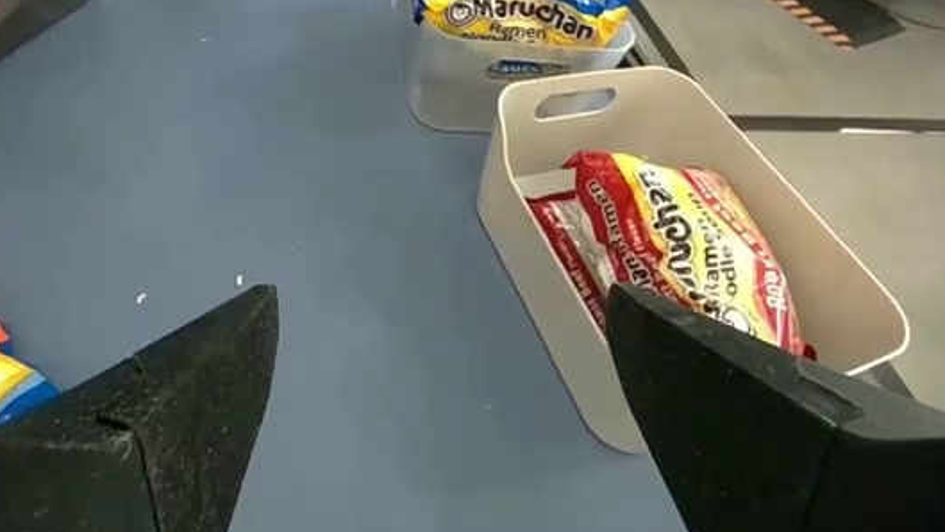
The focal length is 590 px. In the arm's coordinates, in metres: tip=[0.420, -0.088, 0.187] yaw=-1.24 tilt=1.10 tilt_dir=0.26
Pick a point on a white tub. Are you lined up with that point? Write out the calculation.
White tub: at (815, 256)
Where the gripper would land, going straight down: below the picture
Gap right in the picture ≈ 0.213 m
Gap up in the picture ≈ 0.121 m
Picture right, in the arm's axes = (cos(yaw), sin(yaw)) = (cos(-1.24), sin(-1.24)) = (0.325, -0.946)
Picture up, in the arm's axes = (-sin(yaw), cos(yaw)) = (0.946, 0.325)
Move = gap right × picture right + gap up × picture up = 0.213 × (0.325, -0.946) + 0.121 × (0.946, 0.325) = (0.184, -0.162) m
Target = tip + move = (0.420, -0.088) + (0.184, -0.162) = (0.604, -0.250) m
Distance to move = √(0.184² + (-0.162)²) = 0.245 m
Lined up (within 0.02 m)? 0.245 ≥ 0.02, so no
